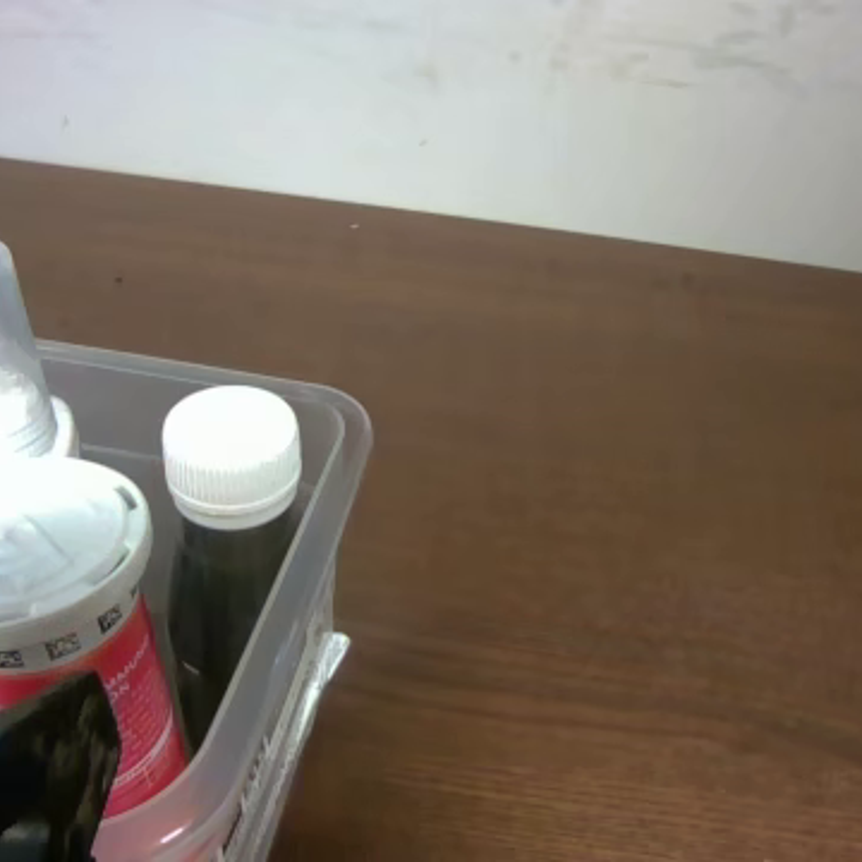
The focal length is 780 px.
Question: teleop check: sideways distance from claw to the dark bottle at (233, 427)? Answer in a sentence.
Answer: The sideways correction needed to align the end effector with the dark bottle at (233, 427) is 6 centimeters to the left.

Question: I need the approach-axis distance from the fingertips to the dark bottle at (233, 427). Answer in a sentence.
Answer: Depth-wise, along the approach, the dark bottle at (233, 427) lies in front of the fingers by 9 centimeters.

